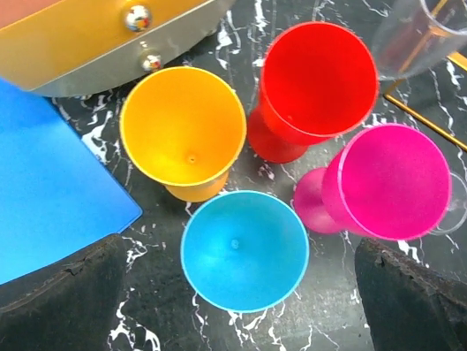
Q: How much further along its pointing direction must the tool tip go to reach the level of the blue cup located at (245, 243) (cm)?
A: Close to 11.3 centimeters.
